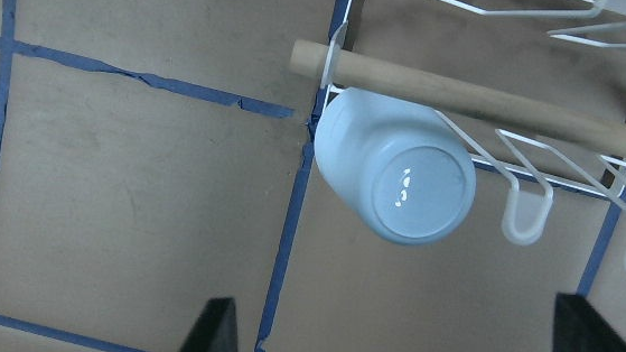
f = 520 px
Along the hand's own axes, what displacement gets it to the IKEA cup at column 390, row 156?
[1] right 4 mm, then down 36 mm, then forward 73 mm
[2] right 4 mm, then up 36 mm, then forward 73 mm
[2]
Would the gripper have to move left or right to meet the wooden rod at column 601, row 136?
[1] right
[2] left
[1]
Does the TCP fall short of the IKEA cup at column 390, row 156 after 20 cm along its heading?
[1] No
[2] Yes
[1]
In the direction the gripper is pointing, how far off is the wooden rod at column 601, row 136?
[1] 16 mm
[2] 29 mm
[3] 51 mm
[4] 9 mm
[3]
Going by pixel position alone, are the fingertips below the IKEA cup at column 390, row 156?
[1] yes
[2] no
[1]
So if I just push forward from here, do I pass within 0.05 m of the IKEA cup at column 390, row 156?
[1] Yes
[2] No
[1]
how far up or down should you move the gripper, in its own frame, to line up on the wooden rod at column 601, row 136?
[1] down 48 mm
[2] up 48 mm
[2]
